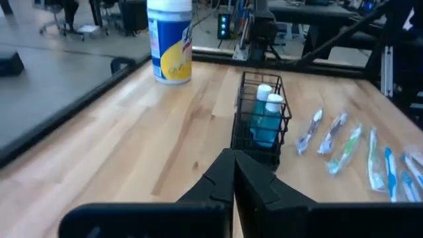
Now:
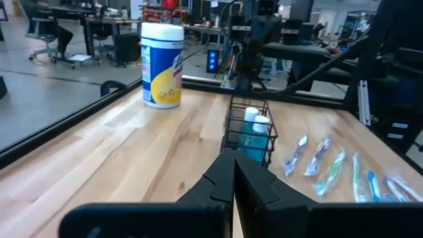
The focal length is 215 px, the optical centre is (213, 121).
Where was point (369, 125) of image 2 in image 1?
[390, 96]
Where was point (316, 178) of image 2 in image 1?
[329, 156]
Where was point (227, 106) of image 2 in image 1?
[238, 80]
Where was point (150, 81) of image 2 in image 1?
[159, 57]
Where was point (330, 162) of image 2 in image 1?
[346, 138]
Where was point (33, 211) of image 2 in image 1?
[60, 191]
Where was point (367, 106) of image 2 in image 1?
[390, 75]
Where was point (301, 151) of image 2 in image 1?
[315, 126]
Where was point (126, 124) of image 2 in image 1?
[138, 103]
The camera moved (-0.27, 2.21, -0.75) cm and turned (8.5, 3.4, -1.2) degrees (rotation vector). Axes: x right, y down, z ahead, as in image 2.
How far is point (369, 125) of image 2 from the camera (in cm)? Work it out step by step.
Same point in image 1: (390, 96)
Lens distortion: small
Corrected for the turn = (390, 96) rotated by (-8.5, -3.4, 1.2) degrees = (369, 132)
Disparity in y = 132 - 125 = 7 px, too small to triangulate
Depth by eye ≈ 72.2 cm
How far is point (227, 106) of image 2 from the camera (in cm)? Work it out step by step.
Same point in image 1: (238, 80)
Lens distortion: small
Corrected for the turn = (238, 80) rotated by (-8.5, -3.4, 1.2) degrees = (225, 113)
Disparity in y = 113 - 106 = 7 px, too small to triangulate
Depth by eye ≈ 75.9 cm
